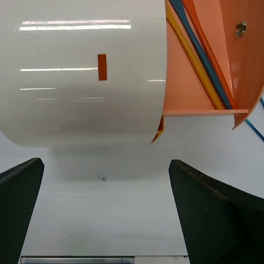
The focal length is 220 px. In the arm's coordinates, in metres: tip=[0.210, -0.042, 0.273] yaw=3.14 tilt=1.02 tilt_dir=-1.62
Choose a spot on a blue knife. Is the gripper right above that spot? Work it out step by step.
Blue knife: at (206, 61)
Going straight down, the gripper lands at: (101, 167)
Offset right in the picture ≈ 0.119 m
Offset up in the picture ≈ 0.121 m
Picture right, in the arm's axes = (cos(yaw), sin(yaw)) = (cos(3.14), sin(3.14)) = (-1.000, 0.002)
Picture up, in the arm's axes = (-sin(yaw), cos(yaw)) = (-0.002, -1.000)
Move = offset right * picture right + offset up * picture up = 0.119 * (-1.000, 0.002) + 0.121 * (-0.002, -1.000) = (-0.119, -0.121) m
Goal = tip + move = (0.210, -0.042) + (-0.119, -0.121) = (0.091, -0.163) m
Length of the move = sqrt((-0.119)^2 + (-0.121)^2) = 0.170 m
Lined up (within 0.02 m)? 0.170 >= 0.02, so no
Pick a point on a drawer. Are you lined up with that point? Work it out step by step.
Drawer: at (251, 68)
Going straight down, the gripper lands at: (101, 167)
Offset right in the picture ≈ 0.153 m
Offset up in the picture ≈ 0.101 m
Picture right, in the arm's axes = (cos(yaw), sin(yaw)) = (cos(3.14), sin(3.14)) = (-1.000, 0.002)
Picture up, in the arm's axes = (-sin(yaw), cos(yaw)) = (-0.002, -1.000)
Move = offset right * picture right + offset up * picture up = 0.153 * (-1.000, 0.002) + 0.101 * (-0.002, -1.000) = (-0.153, -0.101) m
Goal = tip + move = (0.210, -0.042) + (-0.153, -0.101) = (0.057, -0.143) m
Length of the move = sqrt((-0.153)^2 + (-0.101)^2) = 0.183 m
Lined up (within 0.02 m)? 0.183 >= 0.02, so no
